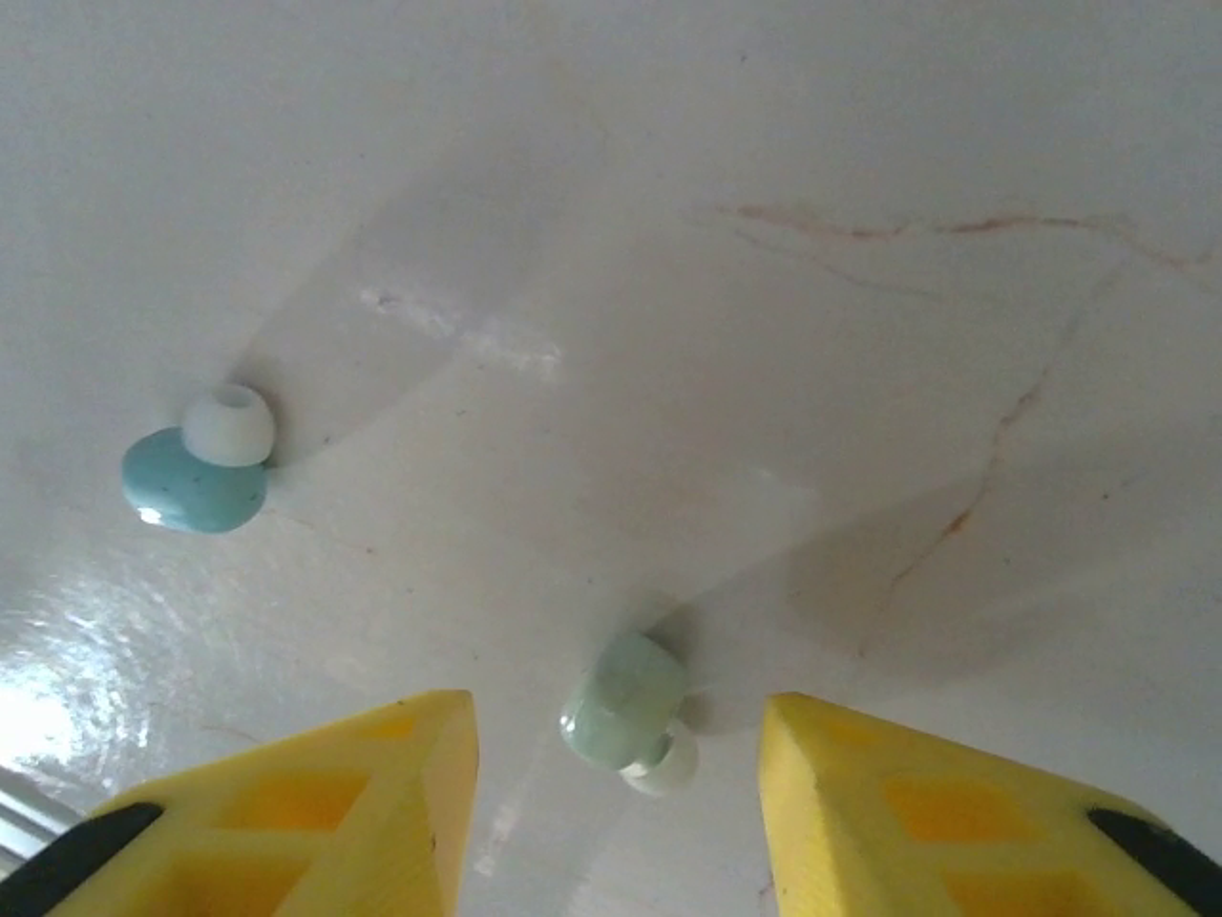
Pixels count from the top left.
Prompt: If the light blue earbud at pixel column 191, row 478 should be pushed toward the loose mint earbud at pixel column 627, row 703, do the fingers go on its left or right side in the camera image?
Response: left

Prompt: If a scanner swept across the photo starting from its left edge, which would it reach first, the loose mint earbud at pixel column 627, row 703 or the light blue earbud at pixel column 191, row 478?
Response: the light blue earbud

